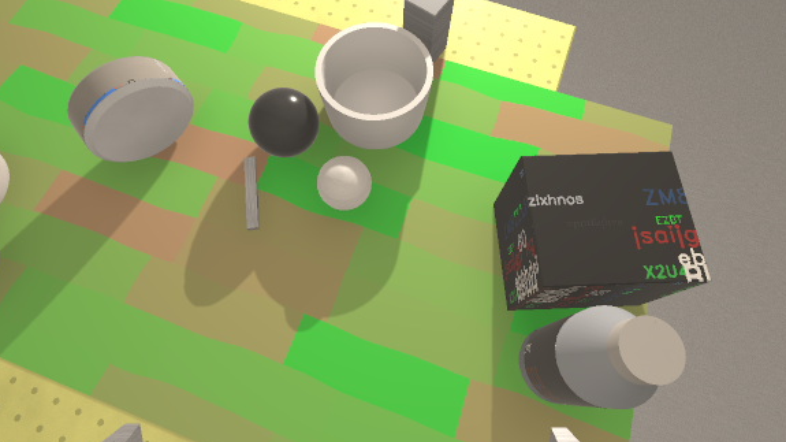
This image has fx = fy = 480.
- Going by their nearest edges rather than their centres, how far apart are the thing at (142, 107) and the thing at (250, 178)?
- Around 2 in
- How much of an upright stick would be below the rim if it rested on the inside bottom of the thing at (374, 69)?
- Around 2 in
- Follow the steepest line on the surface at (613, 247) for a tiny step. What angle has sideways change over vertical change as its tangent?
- Around 90 deg
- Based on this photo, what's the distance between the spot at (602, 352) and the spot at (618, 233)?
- Around 3 in
